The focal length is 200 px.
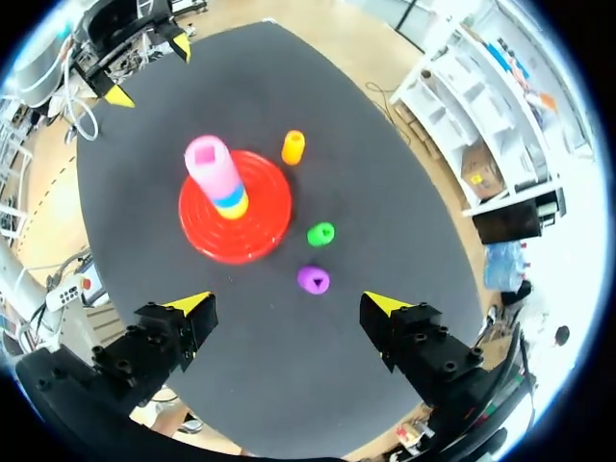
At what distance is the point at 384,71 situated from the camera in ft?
4.61

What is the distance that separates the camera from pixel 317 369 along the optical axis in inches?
10.98

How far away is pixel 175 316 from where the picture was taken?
0.223ft

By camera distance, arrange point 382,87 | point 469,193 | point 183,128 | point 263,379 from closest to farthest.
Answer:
point 263,379 < point 183,128 < point 469,193 < point 382,87

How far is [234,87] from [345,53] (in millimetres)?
1816

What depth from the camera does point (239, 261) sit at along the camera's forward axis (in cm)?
27.0

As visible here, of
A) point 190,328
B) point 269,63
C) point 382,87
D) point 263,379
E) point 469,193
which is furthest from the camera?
point 382,87

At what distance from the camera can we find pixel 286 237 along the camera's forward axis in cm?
30.6

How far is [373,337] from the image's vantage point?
0.304ft

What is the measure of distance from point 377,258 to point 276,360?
23.8 cm

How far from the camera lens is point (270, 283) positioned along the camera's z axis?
0.29 metres

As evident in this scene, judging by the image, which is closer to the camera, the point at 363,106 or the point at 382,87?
the point at 363,106

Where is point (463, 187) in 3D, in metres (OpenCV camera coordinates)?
(1.241, -0.275, 1.107)

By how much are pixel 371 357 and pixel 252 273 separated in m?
0.26

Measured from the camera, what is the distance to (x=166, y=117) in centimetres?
30.6

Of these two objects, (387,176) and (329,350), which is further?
(387,176)

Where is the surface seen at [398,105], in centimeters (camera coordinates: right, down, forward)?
(83.3, -96.0, 128.1)

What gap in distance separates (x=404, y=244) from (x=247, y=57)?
1.767 feet

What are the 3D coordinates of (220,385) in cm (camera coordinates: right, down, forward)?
(-12.8, 27.8, 25.1)

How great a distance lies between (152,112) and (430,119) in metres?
1.64

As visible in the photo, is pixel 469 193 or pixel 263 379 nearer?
pixel 263 379

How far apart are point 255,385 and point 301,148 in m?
0.39

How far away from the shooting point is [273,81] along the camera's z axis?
0.35 meters
